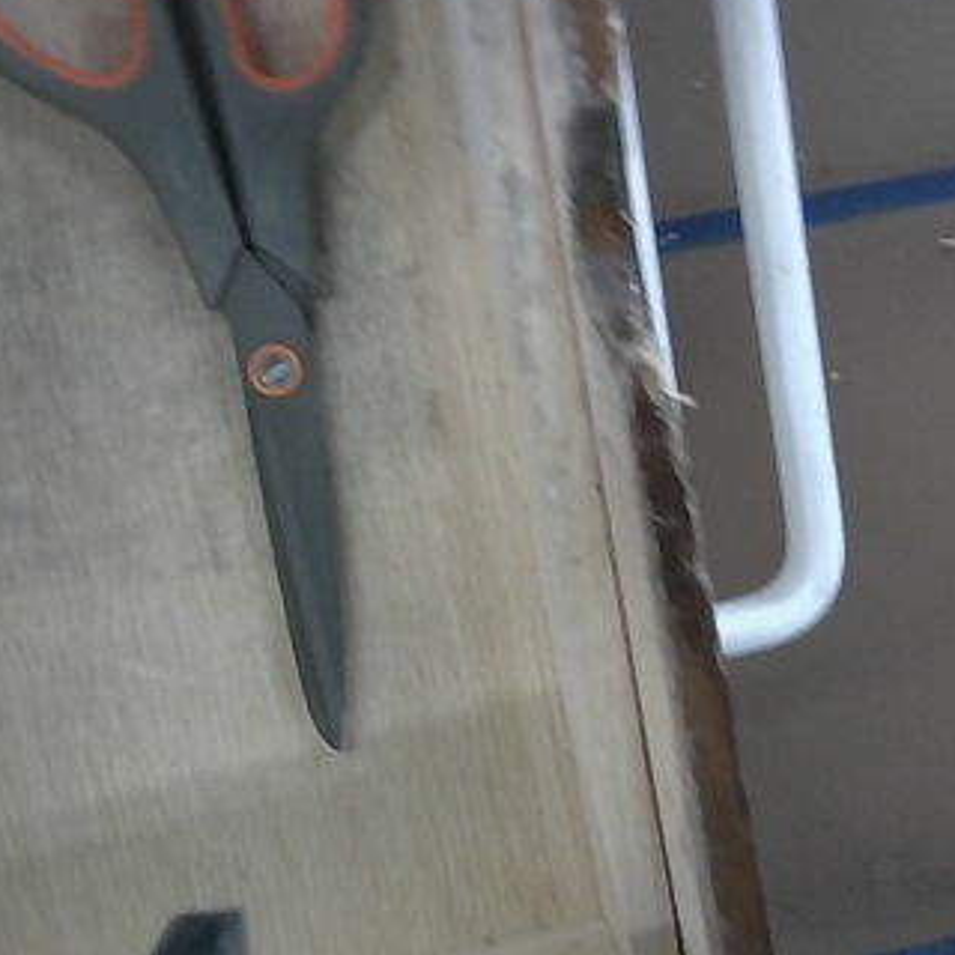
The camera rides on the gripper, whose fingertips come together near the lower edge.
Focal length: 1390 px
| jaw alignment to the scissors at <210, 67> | Left: 80mm, up: 117mm |
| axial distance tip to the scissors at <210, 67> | 119mm |
